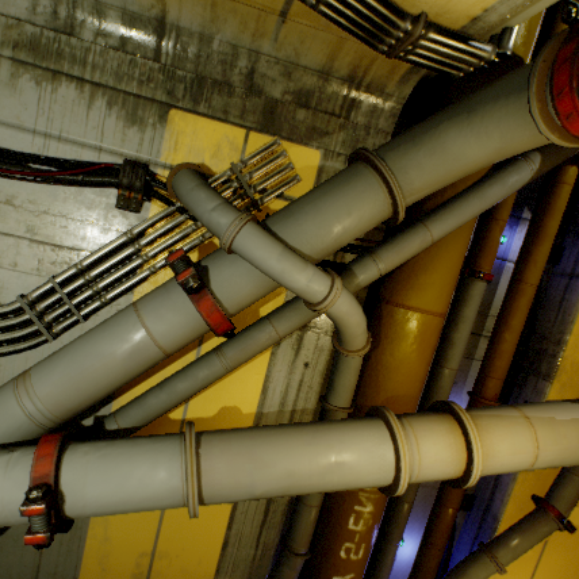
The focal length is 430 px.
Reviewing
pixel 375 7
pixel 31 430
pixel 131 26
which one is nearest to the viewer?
pixel 375 7

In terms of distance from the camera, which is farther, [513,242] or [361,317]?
[513,242]

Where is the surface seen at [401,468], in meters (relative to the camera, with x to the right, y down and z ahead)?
(0.74, 1.22, 2.95)

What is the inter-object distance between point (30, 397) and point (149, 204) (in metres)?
1.75

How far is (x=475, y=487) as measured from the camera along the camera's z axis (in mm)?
5272

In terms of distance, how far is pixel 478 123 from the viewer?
3.00 m

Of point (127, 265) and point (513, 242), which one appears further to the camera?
point (513, 242)

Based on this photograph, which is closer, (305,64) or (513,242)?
(305,64)

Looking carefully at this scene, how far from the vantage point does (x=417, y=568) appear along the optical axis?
191 inches

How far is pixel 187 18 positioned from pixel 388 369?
3.30 m

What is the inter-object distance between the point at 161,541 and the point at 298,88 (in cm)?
432

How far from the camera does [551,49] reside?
8.53 ft

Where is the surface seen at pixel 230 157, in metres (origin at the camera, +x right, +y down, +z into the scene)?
(-0.51, -1.09, 3.66)

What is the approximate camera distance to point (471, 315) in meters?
4.44

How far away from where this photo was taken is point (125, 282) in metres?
3.52

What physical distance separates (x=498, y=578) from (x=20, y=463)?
5217 mm

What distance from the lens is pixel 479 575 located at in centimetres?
441

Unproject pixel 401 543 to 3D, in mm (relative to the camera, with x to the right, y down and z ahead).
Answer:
(1277, 2967, 5008)

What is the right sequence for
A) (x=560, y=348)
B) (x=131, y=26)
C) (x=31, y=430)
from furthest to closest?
(x=560, y=348)
(x=131, y=26)
(x=31, y=430)

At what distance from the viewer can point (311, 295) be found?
306cm

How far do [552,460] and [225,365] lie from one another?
255cm

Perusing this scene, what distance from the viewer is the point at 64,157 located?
3356mm

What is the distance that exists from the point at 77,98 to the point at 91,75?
0.20 meters
